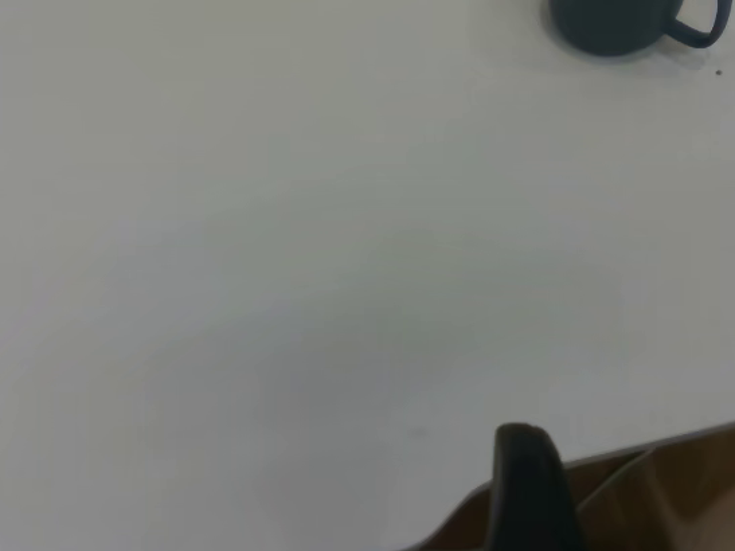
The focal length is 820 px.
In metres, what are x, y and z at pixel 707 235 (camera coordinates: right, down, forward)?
(0.217, -0.025, 0.525)

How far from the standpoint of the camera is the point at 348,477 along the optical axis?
0.46 metres

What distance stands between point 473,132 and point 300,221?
0.14m

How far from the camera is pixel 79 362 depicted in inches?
19.43

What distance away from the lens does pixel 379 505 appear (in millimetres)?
450

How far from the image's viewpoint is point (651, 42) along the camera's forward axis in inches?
22.95

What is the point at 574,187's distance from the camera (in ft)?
1.78

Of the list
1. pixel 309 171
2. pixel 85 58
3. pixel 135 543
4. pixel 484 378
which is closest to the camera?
pixel 135 543

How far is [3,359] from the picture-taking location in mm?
495

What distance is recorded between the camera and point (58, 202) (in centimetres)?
54.6

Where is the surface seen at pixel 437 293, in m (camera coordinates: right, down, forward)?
(0.043, 0.011, 0.510)

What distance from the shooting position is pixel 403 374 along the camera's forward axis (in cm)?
48.6

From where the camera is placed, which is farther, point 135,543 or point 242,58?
point 242,58

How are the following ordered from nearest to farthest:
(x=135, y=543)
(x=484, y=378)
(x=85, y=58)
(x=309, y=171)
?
(x=135, y=543), (x=484, y=378), (x=309, y=171), (x=85, y=58)

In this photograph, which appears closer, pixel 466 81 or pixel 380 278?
pixel 380 278

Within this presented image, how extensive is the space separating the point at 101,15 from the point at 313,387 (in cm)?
33.5

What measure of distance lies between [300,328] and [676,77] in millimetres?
322

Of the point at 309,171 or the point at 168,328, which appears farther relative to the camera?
the point at 309,171

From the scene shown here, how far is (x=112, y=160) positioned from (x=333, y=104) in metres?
0.15

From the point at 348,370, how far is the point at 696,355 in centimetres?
20.7

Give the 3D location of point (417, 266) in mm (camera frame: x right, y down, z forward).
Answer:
(31, -6, 519)

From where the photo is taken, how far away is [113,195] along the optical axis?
0.55 m

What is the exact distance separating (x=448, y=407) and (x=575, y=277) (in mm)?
119
